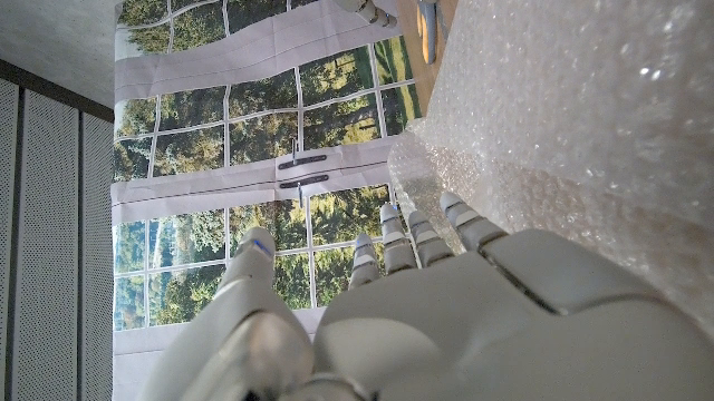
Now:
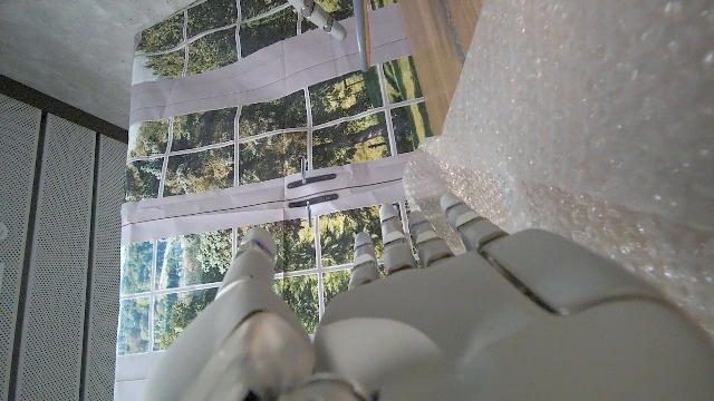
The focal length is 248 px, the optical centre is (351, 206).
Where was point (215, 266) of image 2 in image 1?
[208, 245]
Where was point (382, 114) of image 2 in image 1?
[372, 95]
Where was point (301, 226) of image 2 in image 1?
[292, 207]
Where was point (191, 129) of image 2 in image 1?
[179, 108]
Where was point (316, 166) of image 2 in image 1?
[307, 147]
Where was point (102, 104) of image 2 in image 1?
[83, 80]
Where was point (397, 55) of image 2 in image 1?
[389, 34]
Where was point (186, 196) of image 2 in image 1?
[177, 176]
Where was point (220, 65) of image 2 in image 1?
[207, 41]
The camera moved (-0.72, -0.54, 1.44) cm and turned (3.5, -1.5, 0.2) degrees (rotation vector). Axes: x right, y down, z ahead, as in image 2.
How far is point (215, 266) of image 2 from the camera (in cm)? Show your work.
In image 1: (208, 245)
Lens distortion: small
Without the rotation = (208, 245) rotated by (-3.5, 1.5, -0.2) degrees = (215, 260)
Parallax in y = 260 − 266 = -6 px, too small to triangulate
Estimated depth ≈ 57.2 cm
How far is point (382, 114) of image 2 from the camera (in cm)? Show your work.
In image 1: (372, 95)
Lens distortion: small, but non-square pixels can throw off triangulation
Estimated depth ≈ 59.6 cm
